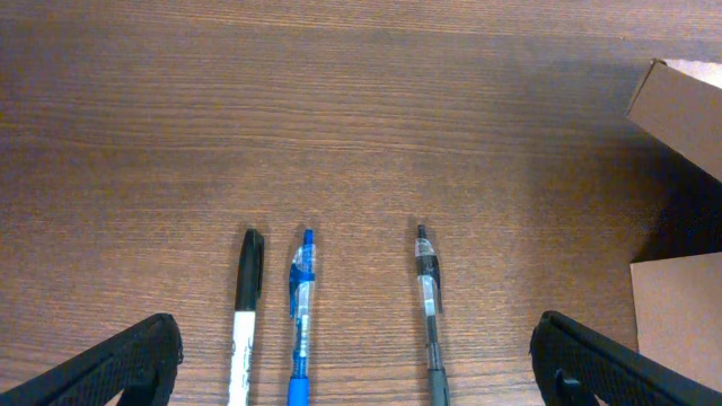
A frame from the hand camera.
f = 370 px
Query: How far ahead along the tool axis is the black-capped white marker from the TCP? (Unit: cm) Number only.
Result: 12
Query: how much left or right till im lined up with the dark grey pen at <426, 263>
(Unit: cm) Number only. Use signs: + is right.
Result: +4
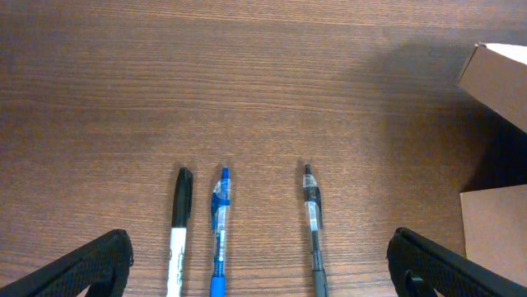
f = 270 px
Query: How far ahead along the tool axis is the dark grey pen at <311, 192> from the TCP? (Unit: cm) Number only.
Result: 12
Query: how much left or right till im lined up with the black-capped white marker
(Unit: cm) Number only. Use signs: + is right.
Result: -7
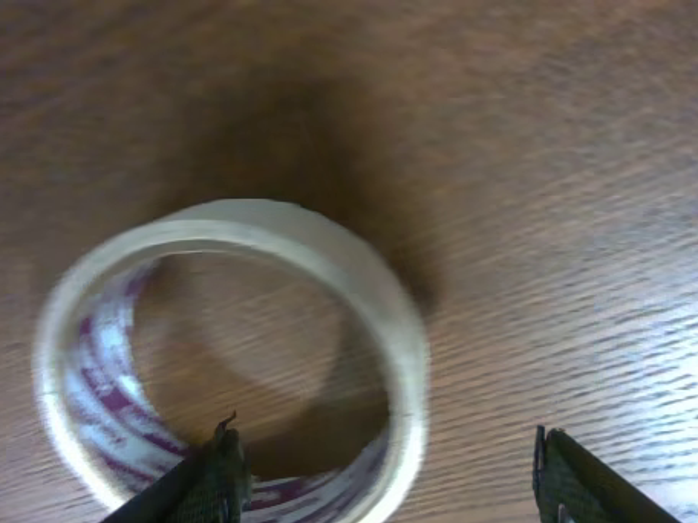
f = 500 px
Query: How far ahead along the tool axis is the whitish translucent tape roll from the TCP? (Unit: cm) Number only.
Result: 2
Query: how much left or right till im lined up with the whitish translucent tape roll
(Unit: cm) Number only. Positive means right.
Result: -2
